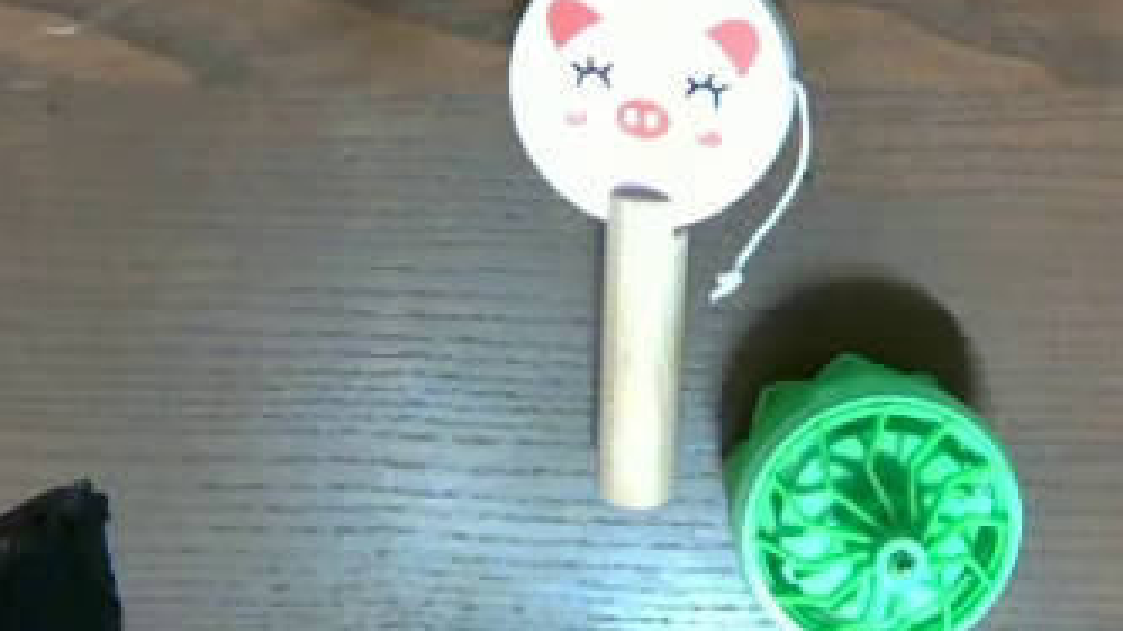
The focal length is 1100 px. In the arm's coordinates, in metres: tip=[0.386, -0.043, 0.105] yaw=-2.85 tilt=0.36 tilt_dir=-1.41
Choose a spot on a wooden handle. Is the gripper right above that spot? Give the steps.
Wooden handle: pixel (649, 244)
Where the gripper would land: (588, 278)
Error right in the image ≈ 0.010 m
Error up in the image ≈ 0.009 m
Image right, in the arm's axes = (cos(yaw), sin(yaw)) = (cos(-2.85), sin(-2.85)) = (-0.958, -0.287)
Image up, in the arm's axes = (-sin(yaw), cos(yaw)) = (0.287, -0.958)
Move = error right · image right + error up · image up = 0.010 · (-0.958, -0.287) + 0.009 · (0.287, -0.958) = (-0.007, -0.011) m
Target = tip + move = (0.386, -0.043) + (-0.007, -0.011) = (0.379, -0.054) m
Length of the move = √((-0.007)² + (-0.011)²) = 0.013 m
Lined up (within 0.02 m)? 0.013 < 0.02, so yes
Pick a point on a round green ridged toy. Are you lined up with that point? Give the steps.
Round green ridged toy: pixel (871, 484)
Where the gripper would land: (588, 278)
Error right in the image ≈ 0.049 m
Error up in the image ≈ -0.031 m
Image right, in the arm's axes = (cos(yaw), sin(yaw)) = (cos(-2.85), sin(-2.85)) = (-0.958, -0.287)
Image up, in the arm's axes = (-sin(yaw), cos(yaw)) = (0.287, -0.958)
Move = error right · image right + error up · image up = 0.049 · (-0.958, -0.287) + (-0.031) · (0.287, -0.958) = (-0.056, 0.016) m
Target = tip + move = (0.386, -0.043) + (-0.056, 0.016) = (0.330, -0.027) m
Length of the move = √((-0.056)² + 0.016²) = 0.058 m
Lined up (within 0.02 m)? 0.058 ≥ 0.02, so no
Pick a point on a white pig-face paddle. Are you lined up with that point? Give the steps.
White pig-face paddle: pixel (655, 92)
Where the gripper would land: (588, 278)
Error right in the image ≈ 0.011 m
Error up in the image ≈ 0.036 m
Image right, in the arm's axes = (cos(yaw), sin(yaw)) = (cos(-2.85), sin(-2.85)) = (-0.958, -0.287)
Image up, in the arm's axes = (-sin(yaw), cos(yaw)) = (0.287, -0.958)
Move = error right · image right + error up · image up = 0.011 · (-0.958, -0.287) + 0.036 · (0.287, -0.958) = (0.000, -0.038) m
Target = tip + move = (0.386, -0.043) + (0.000, -0.038) = (0.386, -0.081) m
Length of the move = √(0.000² + (-0.038)²) = 0.038 m
Lined up (within 0.02 m)? 0.038 ≥ 0.02, so no
